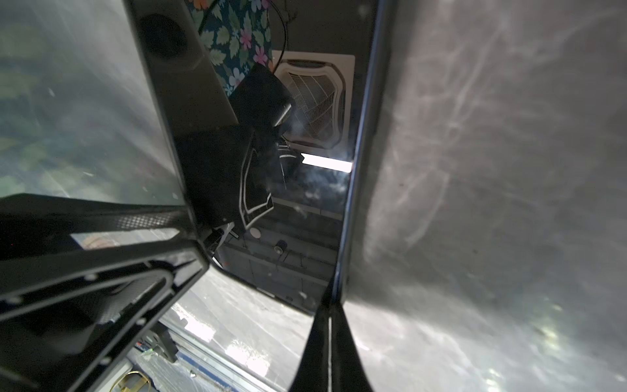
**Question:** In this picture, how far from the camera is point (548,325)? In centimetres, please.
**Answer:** about 6 cm

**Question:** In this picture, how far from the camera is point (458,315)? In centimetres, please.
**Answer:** about 7 cm

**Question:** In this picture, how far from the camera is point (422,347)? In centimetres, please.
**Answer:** about 8 cm

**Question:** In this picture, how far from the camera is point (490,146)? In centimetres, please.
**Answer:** about 4 cm

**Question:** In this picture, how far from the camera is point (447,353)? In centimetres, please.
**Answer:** about 8 cm

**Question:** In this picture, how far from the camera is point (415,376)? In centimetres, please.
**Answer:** about 9 cm

